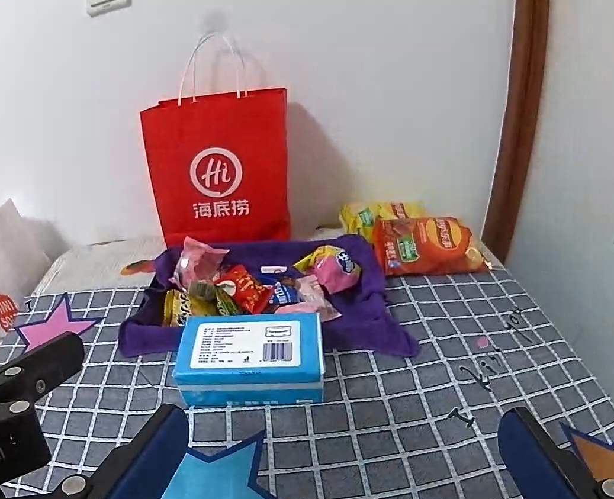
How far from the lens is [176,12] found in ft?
1.711

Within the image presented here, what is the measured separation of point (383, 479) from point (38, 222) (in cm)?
84.3

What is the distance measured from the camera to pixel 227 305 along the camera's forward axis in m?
0.461

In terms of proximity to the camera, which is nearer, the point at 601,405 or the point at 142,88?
the point at 601,405

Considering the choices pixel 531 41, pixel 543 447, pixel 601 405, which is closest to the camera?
pixel 543 447

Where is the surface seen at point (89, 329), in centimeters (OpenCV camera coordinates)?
(-33.4, 10.7, 47.5)

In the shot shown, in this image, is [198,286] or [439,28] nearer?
[198,286]

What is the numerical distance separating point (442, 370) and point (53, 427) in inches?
19.02

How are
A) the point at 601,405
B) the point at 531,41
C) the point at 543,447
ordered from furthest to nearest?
the point at 531,41
the point at 601,405
the point at 543,447

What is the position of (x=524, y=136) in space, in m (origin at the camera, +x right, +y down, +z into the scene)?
(0.448, -0.258, 0.648)

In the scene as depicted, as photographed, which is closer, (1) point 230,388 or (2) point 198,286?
(1) point 230,388

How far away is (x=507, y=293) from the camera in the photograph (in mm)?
530

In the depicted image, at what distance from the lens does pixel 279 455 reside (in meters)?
0.312

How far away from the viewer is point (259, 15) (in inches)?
21.51

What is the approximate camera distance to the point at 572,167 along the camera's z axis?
534mm

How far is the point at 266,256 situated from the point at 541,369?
451mm

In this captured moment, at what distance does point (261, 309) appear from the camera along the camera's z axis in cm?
44.9

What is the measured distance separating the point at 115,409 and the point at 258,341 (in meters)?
0.195

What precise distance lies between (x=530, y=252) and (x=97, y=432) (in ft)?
2.739

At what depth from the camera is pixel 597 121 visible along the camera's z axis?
450mm

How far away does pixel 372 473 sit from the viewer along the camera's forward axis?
0.945ft

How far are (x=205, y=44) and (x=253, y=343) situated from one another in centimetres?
52.3

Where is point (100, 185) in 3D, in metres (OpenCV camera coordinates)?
(-0.428, -0.145, 0.662)
